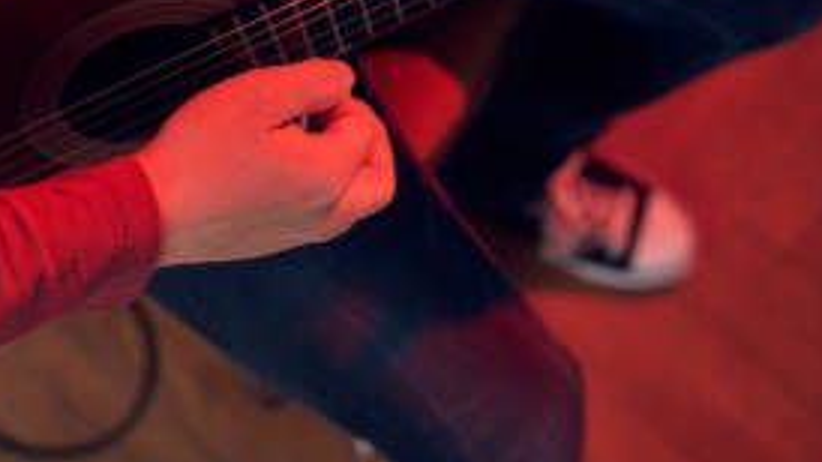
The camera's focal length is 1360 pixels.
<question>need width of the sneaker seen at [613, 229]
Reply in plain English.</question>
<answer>roughly 9.0cm</answer>
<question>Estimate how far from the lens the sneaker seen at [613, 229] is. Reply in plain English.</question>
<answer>I'd estimate 105.5cm.</answer>
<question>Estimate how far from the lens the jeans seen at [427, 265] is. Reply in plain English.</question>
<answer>Maybe 77.3cm.</answer>
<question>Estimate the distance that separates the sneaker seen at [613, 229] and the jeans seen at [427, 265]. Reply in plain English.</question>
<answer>The distance is about 34.0cm.</answer>
